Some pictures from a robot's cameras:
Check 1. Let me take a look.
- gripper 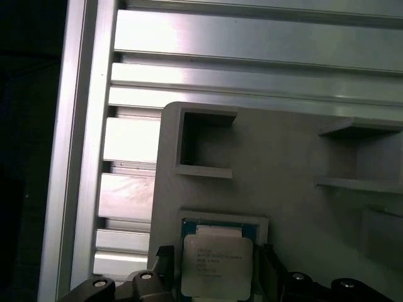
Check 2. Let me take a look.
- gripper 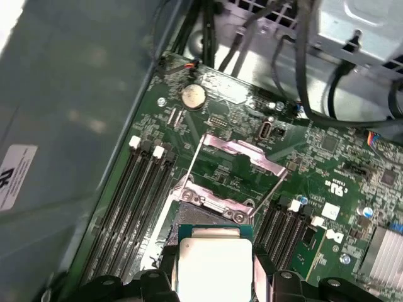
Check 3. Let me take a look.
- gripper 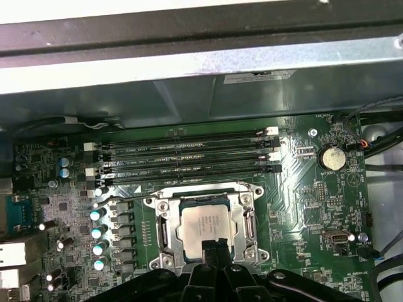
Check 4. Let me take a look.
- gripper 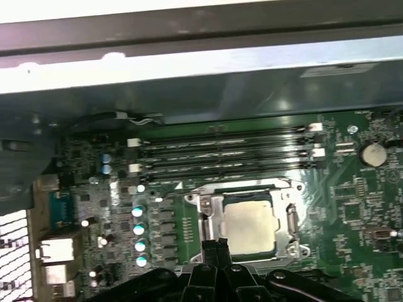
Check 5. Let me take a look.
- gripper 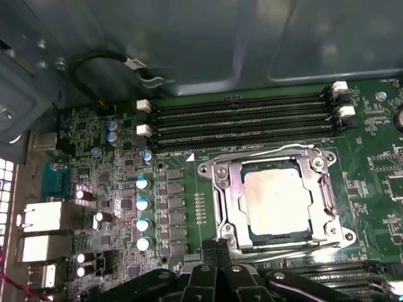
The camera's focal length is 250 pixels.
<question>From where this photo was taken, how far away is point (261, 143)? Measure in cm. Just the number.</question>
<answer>18.9</answer>
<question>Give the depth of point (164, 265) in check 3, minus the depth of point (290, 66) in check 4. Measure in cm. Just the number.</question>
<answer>14.1</answer>
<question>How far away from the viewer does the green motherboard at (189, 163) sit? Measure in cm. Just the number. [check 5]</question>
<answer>18.8</answer>
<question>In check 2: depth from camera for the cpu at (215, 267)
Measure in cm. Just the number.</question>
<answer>14.3</answer>
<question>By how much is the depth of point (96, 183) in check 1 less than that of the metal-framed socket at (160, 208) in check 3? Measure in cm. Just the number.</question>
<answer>3.1</answer>
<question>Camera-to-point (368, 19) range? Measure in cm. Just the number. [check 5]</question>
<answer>14.3</answer>
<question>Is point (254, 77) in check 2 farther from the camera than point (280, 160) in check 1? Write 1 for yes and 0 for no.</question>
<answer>1</answer>
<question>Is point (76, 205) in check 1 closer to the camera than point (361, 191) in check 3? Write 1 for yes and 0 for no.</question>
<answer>1</answer>
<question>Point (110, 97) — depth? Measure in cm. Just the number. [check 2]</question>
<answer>16.0</answer>
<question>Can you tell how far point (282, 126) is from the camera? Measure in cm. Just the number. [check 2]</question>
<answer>21.4</answer>
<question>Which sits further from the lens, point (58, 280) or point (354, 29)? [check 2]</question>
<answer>point (58, 280)</answer>
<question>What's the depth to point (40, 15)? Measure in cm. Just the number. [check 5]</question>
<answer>12.2</answer>
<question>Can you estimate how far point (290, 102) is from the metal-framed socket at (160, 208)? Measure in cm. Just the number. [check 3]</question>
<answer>12.9</answer>
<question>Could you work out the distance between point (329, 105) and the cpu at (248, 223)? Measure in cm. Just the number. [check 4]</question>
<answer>11.3</answer>
